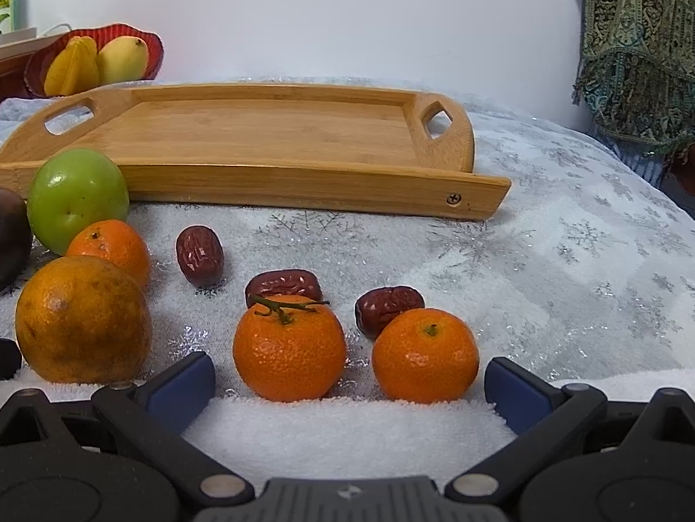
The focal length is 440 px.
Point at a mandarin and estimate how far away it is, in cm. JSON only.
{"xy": [425, 357], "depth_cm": 13.7}
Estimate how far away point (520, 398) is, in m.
0.110
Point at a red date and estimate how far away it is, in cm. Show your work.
Pixel: (377, 307)
Edge pixels: (357, 324), (412, 288)
Apparent size = √((412 − 357)² + (324 − 288)²) = 66 px
Physical size ≈ 2.7 cm
Distance from the camera = focal length × physical size / apparent size = 440 × 2.7 / 66 = 18.0 cm
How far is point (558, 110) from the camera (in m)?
0.723
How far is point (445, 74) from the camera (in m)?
0.708
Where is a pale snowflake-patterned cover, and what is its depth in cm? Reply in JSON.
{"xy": [590, 276], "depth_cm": 21.4}
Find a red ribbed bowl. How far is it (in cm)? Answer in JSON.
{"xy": [38, 63], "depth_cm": 47.4}
